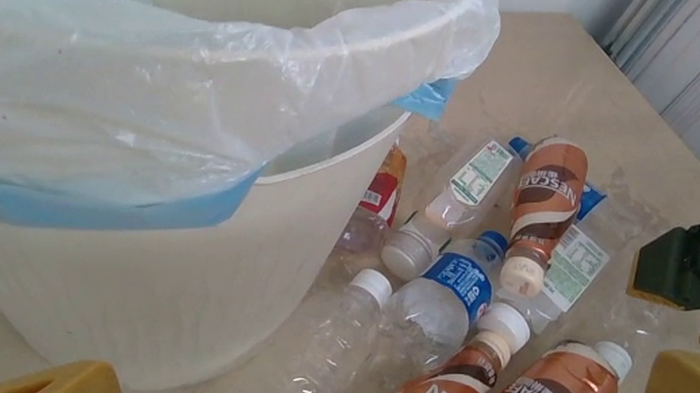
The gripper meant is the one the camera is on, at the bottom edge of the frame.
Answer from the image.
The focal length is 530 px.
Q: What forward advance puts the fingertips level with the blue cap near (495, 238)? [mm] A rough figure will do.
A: 326
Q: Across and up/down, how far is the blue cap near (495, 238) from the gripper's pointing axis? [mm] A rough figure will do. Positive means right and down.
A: [+102, +171]
